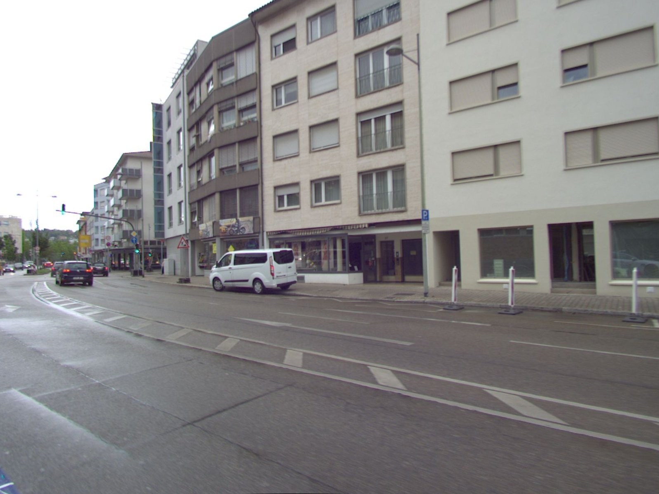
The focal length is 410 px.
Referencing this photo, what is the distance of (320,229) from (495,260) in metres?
8.77

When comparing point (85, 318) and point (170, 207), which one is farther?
point (170, 207)

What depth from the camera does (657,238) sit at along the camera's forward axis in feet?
47.2

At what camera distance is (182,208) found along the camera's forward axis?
35721mm

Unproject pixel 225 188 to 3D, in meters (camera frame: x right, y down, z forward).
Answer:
(-6.67, -3.66, 25.96)

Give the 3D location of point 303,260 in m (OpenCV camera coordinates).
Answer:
(-1.57, 0.78, 24.17)

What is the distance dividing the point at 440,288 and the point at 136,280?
25.3 meters

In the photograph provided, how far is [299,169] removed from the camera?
74.5 ft

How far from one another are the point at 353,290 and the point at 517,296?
6623 millimetres

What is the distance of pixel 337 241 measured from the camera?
853 inches

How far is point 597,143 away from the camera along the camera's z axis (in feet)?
50.2

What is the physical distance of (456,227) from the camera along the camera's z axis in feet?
58.2

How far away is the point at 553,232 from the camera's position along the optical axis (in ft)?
55.4

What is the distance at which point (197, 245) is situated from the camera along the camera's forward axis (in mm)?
32021

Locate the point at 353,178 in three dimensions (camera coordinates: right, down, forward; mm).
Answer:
(1163, -3363, 20711)

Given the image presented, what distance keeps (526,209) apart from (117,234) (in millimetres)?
66033

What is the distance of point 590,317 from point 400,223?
30.0 feet

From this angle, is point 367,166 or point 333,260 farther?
point 333,260

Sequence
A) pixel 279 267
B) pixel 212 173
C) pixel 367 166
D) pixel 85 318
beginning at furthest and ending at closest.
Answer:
pixel 212 173
pixel 367 166
pixel 279 267
pixel 85 318

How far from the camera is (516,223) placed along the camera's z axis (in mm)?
16498

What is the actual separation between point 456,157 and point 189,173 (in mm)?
21703

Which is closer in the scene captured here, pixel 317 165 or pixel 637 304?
pixel 637 304

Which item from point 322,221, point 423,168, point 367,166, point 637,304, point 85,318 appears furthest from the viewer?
point 322,221
